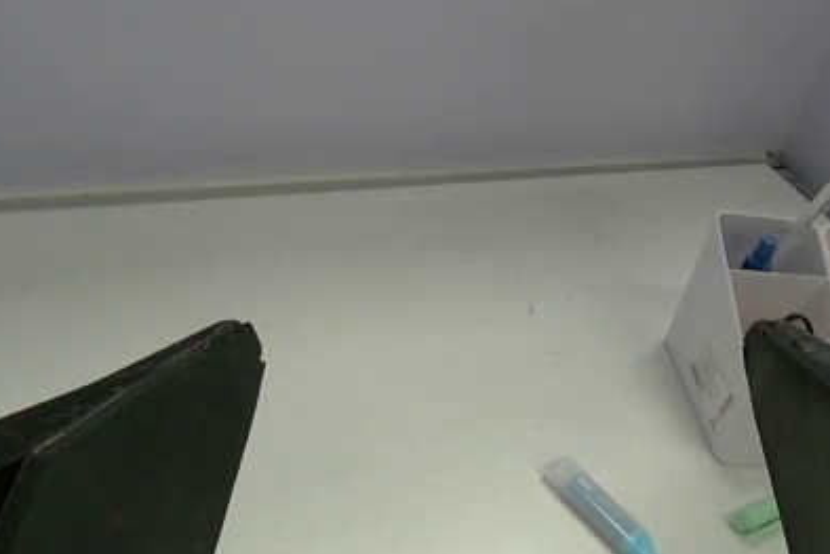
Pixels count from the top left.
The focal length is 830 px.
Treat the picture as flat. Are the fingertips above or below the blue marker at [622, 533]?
above
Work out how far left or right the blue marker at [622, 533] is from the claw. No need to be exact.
65mm to the right
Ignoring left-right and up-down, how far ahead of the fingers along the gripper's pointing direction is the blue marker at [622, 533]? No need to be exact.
109mm
